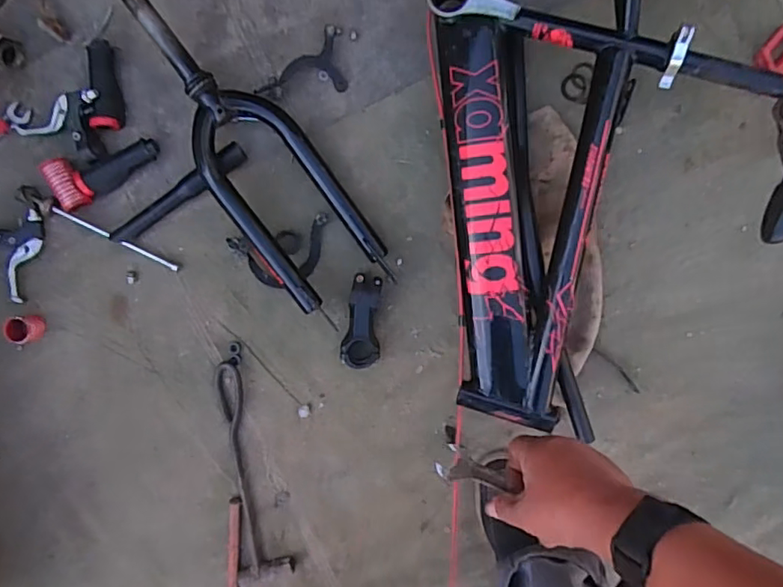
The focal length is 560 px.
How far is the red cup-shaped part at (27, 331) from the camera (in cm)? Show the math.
Edge pixels: (2, 329), (46, 329)
Physical size ≈ 5.5 cm
Apparent size = 46 - 2 = 44 px
Distance = focal length × physical size / apparent size = 560 × 5.5 / 44 = 70.0 cm
